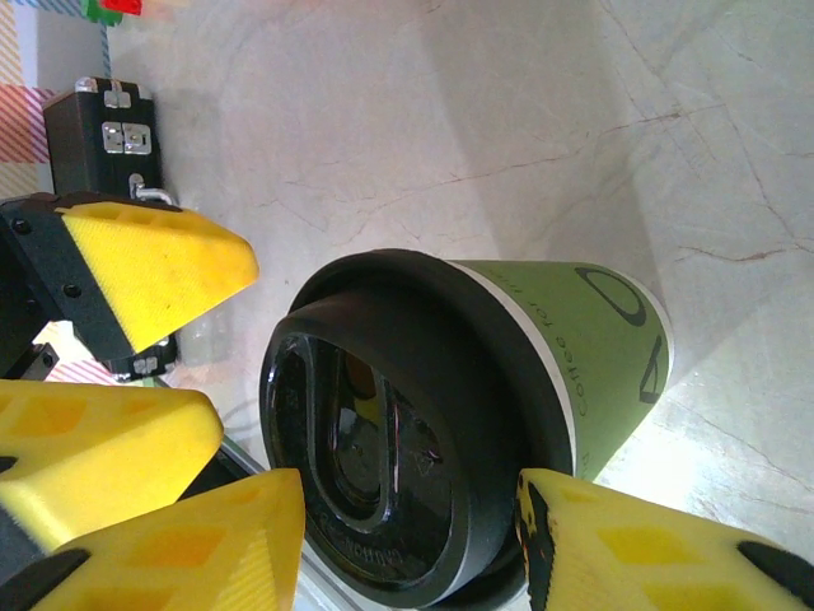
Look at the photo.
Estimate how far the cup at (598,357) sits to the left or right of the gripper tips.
Approximately 4.6cm right.
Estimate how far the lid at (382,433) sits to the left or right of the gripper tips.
Approximately 0.6cm left.
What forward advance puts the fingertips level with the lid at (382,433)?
Around 1.4cm forward.
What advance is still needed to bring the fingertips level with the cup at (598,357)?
The cup at (598,357) is 3.6cm ahead.
